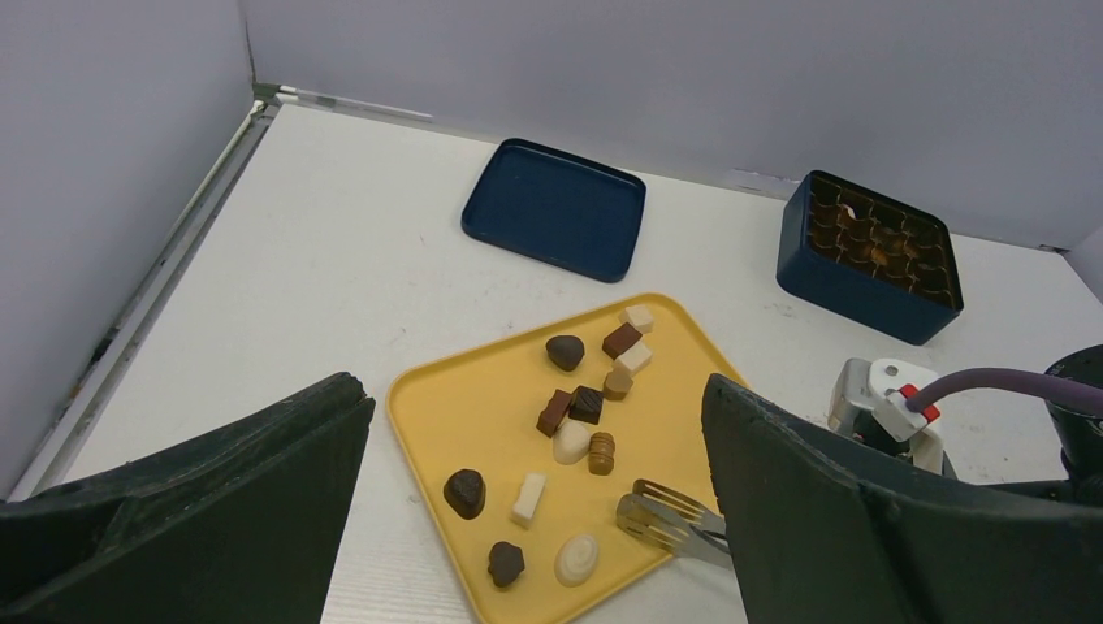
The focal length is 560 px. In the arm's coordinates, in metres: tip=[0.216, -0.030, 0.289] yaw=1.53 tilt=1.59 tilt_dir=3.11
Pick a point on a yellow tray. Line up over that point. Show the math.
Yellow tray: pixel (468, 399)
Spot straight below the gripper: (445, 620)
Gap right in the picture: about -0.003 m
Gap up in the picture: about 0.164 m
Picture right, in the arm's axes = (cos(yaw), sin(yaw)) = (cos(1.53), sin(1.53)) = (0.041, 0.999)
Picture up, in the arm's axes = (-sin(yaw), cos(yaw)) = (-0.999, 0.041)
Move = gap right * picture right + gap up * picture up = -0.003 * (0.041, 0.999) + 0.164 * (-0.999, 0.041) = (-0.164, 0.004) m
Goal = tip + move = (0.216, -0.030) + (-0.164, 0.004) = (0.052, -0.026) m
Distance to move = sqrt((-0.164)^2 + 0.004^2) = 0.164 m
Already lined up (within 0.02 m)? 0.164 >= 0.02, so no
